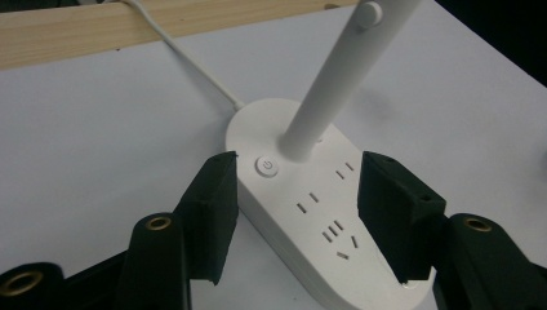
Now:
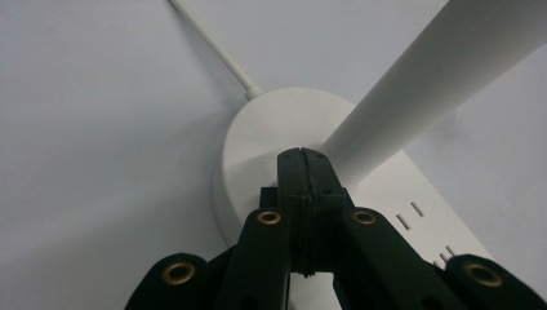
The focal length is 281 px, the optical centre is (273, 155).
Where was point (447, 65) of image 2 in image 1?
[329, 89]
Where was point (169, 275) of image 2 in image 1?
on the gripper
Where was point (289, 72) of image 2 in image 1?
[261, 86]
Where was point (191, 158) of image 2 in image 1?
[204, 153]
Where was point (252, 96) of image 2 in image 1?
[237, 108]
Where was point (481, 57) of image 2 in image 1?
[341, 85]
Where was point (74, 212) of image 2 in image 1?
[140, 193]
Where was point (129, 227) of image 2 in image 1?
[174, 198]
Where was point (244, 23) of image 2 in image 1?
[224, 53]
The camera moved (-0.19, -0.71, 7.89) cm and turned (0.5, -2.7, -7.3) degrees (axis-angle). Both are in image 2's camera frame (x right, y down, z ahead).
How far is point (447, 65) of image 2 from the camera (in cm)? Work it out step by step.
Match in image 1: (329, 89)
Lens distortion: small
Without the rotation = (329, 89) rotated by (-0.5, 2.7, 7.3) degrees = (351, 99)
Parallax in x = 351 − 447 = -96 px
Pixels from centre = 351 − 273 = 78 px
Depth = (focal length × move right − pixels from centre × move ahead) / parallax = (281 × (-0.19) − 78 × 7.89) / (-96) = (-53.39 − 615.42) / (-96) = -668.81 / (-96) = 7.0 cm
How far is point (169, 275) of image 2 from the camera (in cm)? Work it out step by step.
Match in image 1: it moves with the camera, so can't triangulate
Depth ≈ 5.5 cm
